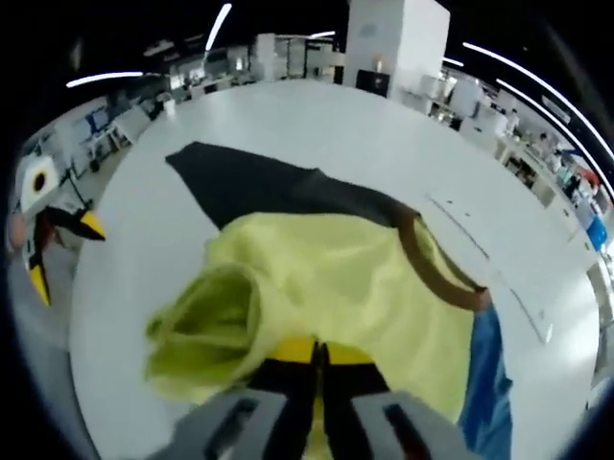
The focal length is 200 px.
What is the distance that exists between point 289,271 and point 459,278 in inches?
6.81

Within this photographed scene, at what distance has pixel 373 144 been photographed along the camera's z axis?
360 mm

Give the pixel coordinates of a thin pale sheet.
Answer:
(494, 259)

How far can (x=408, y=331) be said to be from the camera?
14.2cm

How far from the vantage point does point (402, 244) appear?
0.193m

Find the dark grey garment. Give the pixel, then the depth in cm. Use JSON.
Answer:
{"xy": [249, 183], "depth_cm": 25.3}

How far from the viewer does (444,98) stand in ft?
4.920

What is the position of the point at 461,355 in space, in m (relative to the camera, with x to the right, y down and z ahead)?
(0.127, 0.095, 0.123)

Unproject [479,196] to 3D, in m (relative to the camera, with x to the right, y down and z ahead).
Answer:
(0.312, -0.094, 0.285)

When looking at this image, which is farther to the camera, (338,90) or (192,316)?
(338,90)

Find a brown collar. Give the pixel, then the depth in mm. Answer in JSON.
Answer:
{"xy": [436, 259], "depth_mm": 183}

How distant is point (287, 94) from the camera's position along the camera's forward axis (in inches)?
27.21

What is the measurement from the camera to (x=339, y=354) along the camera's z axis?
0.305 ft

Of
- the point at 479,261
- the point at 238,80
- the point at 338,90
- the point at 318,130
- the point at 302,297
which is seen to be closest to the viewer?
the point at 302,297

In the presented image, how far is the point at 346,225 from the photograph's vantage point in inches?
7.70

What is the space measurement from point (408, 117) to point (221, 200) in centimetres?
69.3

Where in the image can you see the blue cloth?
(484, 374)

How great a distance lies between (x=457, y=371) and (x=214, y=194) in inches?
13.10

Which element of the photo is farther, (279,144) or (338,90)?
(338,90)

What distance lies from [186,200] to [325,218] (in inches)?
7.49

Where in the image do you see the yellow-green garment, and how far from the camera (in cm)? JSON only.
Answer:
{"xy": [326, 278], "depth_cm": 16.1}

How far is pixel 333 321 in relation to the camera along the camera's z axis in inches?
5.56
